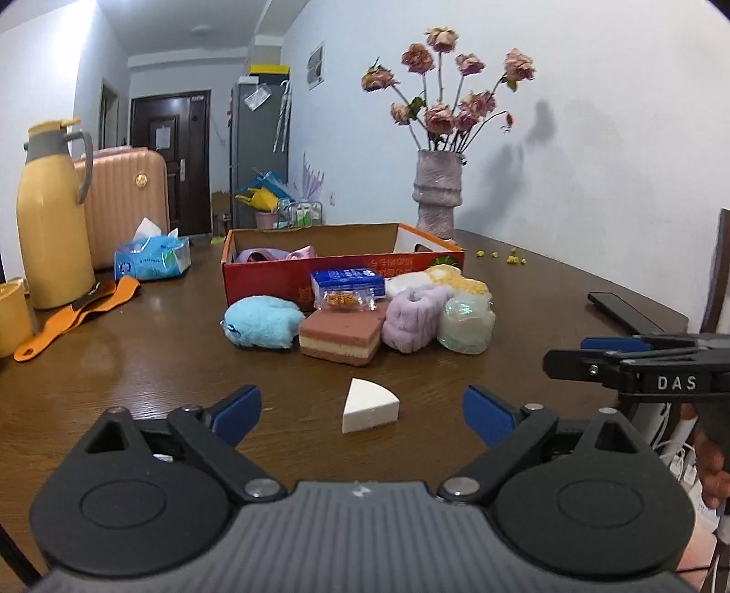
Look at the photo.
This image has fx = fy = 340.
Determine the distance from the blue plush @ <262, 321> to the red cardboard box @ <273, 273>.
around 81 mm

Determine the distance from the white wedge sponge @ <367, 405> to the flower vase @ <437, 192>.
around 719 mm

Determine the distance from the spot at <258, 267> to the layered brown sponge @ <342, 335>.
around 142 mm

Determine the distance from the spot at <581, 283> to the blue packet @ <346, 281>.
around 522 mm

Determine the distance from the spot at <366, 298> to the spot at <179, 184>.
around 4700 mm

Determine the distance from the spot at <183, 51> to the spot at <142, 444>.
around 4987 mm

